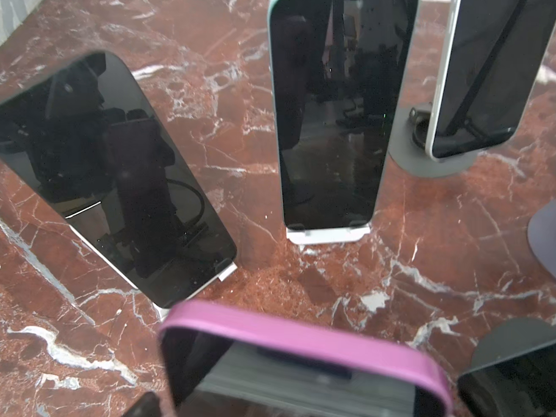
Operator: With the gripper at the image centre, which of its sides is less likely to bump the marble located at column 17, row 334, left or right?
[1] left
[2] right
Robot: 2
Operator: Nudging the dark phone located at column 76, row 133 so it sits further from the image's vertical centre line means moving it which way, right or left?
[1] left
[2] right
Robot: 1
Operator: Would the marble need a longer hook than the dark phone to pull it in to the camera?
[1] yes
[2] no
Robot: 1
